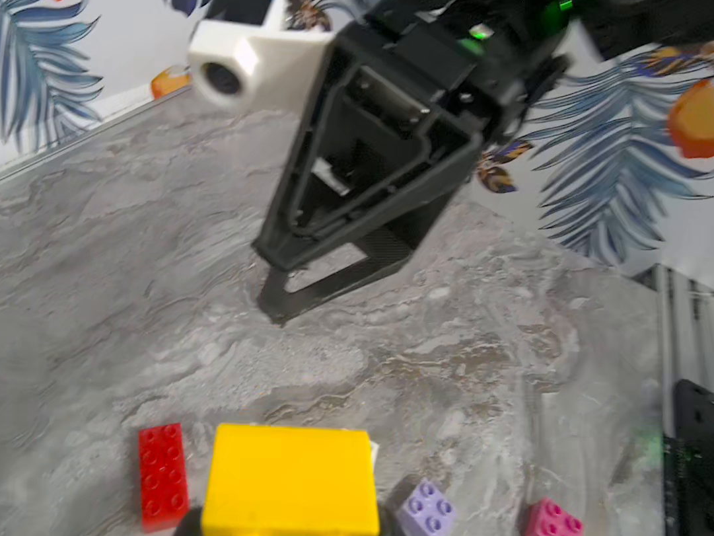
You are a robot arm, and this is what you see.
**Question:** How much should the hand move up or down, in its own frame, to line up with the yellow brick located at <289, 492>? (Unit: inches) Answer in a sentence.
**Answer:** To line the gripper up with the yellow brick located at <289, 492> in its own frame, it must move 0.7 inches up.

